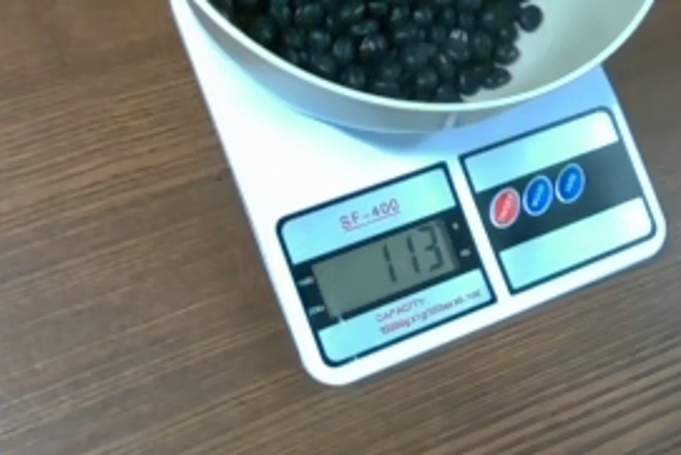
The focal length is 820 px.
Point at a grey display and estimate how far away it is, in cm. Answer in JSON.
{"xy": [408, 257], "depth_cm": 29.5}
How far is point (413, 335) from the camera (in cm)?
29.1
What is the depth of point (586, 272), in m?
0.31
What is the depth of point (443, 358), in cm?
30.7
